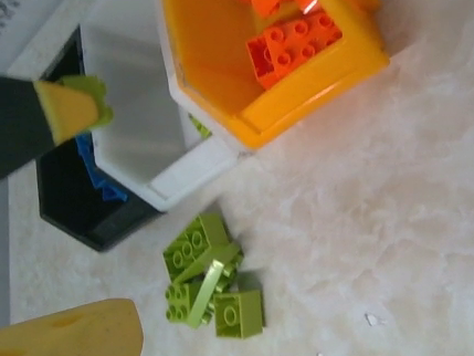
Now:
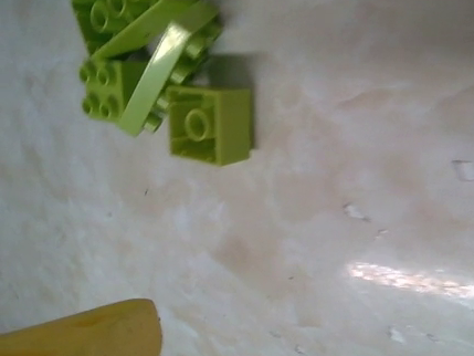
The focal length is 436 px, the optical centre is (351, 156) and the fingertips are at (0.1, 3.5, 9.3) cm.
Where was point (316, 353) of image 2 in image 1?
out of view
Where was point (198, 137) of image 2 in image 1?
[231, 323]
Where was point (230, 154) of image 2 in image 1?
[249, 330]
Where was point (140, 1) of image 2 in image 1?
[199, 248]
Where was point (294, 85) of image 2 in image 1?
[282, 284]
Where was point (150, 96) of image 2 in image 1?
[204, 302]
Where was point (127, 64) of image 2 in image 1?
[192, 284]
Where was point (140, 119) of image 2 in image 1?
[199, 318]
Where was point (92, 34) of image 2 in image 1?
[173, 269]
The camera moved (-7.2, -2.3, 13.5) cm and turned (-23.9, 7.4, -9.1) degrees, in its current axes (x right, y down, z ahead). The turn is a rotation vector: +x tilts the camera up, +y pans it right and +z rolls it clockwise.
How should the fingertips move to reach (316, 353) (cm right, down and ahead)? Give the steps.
Match in image 1: out of view, so can't triangulate
Depth ≈ 20.5 cm
Right of the camera = (x − centre x) × depth / focal length = (316 − 351) × 20.5 / 436 = -1.6 cm
Down from the camera = (y − centre y) × depth / focal length = (353 − 156) × 20.5 / 436 = 9.3 cm
From the fingertips = (right, down, depth) − fingertips = (-1.6, 9.3, 20.5) − (0.1, 3.5, 9.3) = (-1.7, 5.8, 11.2) cm
Between the fingers? no
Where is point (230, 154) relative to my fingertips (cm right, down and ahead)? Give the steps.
Match in image 1: (249, 330)
Lens distortion: small
With the camera's turn undone = (249, 330) rotated by (23.9, -7.4, 9.1) degrees = (184, 121)
Disparity in x = 184 − 230 = -46 px
Pixels from centre = 184 − 351 = -167 px
Depth = (focal length × move right − pixels from centre × move ahead) / disparity = (436 × (-7.2) − (-167) × 13.5) / (-46) = (-3139.2 − (-2254.5)) / (-46) = -884.7 / (-46) = 19.2 cm
Right of the camera = (x − centre x) × depth / focal length = (230 − 351) × 19.2 / 436 = -5.3 cm
Down from the camera = (y − centre y) × depth / focal length = (154 − 156) × 19.2 / 436 = -0.1 cm
From the fingertips = (right, down, depth) − fingertips = (-5.3, -0.1, 19.2) − (0.1, 3.5, 9.3) = (-5.4, -3.6, 9.9) cm
Between the fingers? no
